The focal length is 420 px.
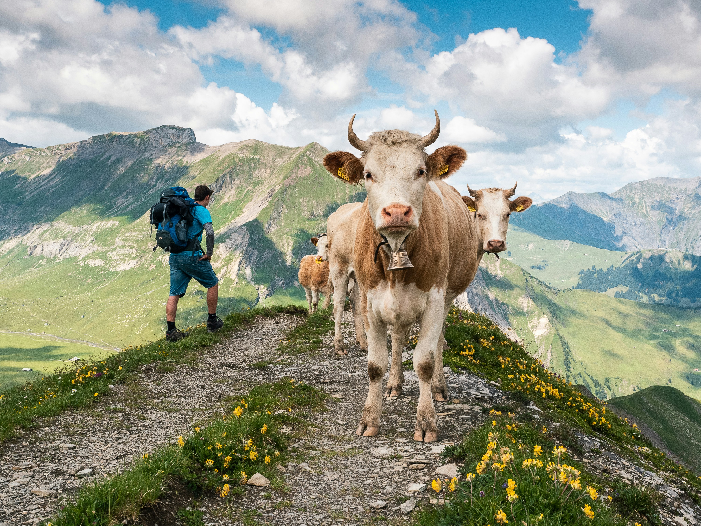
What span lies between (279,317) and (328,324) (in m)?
3.68

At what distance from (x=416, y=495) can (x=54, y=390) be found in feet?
28.1

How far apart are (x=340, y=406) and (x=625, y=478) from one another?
490 centimetres

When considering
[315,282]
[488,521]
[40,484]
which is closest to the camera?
[488,521]

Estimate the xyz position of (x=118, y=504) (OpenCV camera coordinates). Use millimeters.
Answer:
(-2163, 2249, 3888)

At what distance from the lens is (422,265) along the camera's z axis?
20.7 ft

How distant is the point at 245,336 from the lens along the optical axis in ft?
53.4

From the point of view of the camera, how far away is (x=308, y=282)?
88.6 feet

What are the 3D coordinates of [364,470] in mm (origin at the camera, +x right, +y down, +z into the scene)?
(193, 2824, 5701)

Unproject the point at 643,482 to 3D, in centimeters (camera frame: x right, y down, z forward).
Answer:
(438, 328, 631)

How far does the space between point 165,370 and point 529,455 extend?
9428 mm

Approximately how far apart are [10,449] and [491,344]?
11.8 meters

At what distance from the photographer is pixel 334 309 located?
1377 centimetres

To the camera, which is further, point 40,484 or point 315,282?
point 315,282

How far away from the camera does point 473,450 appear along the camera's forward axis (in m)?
5.27

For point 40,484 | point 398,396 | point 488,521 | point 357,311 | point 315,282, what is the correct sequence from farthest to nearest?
point 315,282, point 357,311, point 398,396, point 40,484, point 488,521

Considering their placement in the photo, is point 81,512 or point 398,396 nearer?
point 81,512

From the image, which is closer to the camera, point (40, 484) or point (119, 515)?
point (119, 515)

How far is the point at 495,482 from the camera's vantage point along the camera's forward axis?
13.3 ft

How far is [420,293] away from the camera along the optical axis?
6.48 m

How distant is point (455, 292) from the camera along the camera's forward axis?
33.0 ft

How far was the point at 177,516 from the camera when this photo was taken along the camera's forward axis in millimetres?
4268

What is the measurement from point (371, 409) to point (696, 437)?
89412 millimetres
